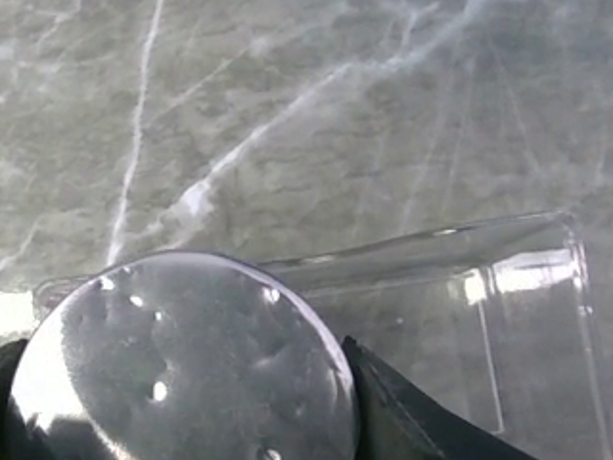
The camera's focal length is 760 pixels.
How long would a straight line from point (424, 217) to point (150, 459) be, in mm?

192mm.

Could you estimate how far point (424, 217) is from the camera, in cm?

29.2cm.

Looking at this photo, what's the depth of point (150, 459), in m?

0.118m.

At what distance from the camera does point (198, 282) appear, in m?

0.124m.

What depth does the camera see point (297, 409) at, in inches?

4.8in.

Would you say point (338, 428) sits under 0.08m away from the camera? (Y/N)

N.

